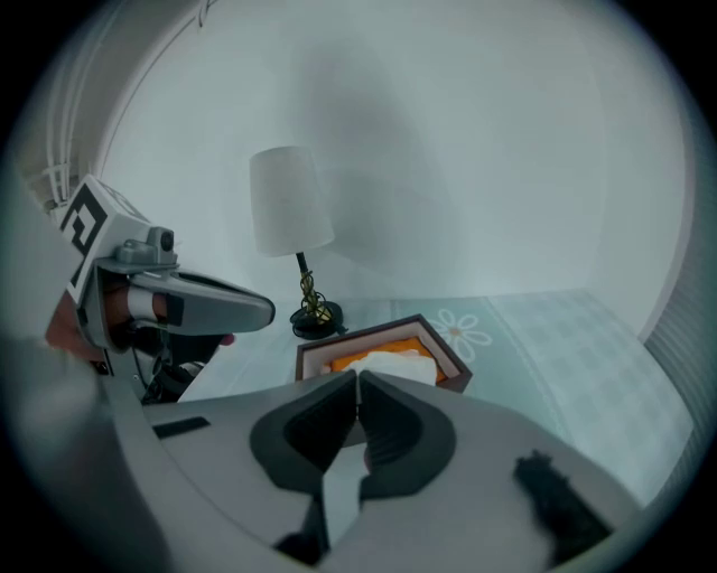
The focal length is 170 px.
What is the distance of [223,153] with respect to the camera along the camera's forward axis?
345 millimetres

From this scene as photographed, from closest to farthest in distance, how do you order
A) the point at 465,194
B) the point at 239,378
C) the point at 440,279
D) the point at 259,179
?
the point at 259,179 < the point at 239,378 < the point at 465,194 < the point at 440,279

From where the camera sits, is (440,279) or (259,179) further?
(440,279)

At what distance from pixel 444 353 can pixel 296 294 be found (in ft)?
1.503

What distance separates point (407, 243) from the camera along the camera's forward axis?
406 mm

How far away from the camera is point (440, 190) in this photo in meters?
0.336

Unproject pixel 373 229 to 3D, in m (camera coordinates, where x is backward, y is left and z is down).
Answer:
(-0.403, -0.033, -0.133)

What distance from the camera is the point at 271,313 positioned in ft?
0.428

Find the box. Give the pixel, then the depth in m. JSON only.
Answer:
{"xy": [443, 356], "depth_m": 0.200}

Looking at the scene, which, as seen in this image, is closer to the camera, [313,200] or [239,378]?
[313,200]

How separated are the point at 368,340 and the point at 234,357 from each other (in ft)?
1.138

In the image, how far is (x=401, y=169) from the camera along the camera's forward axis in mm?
331

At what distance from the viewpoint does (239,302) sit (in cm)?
10.4

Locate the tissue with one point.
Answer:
(387, 365)

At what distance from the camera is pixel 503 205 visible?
1.040 feet

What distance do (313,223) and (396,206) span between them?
0.682 ft

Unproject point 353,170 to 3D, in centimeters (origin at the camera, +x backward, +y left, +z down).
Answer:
(-34.5, 1.5, -26.1)

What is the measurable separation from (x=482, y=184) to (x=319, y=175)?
38.4cm

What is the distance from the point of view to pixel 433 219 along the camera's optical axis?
370 millimetres
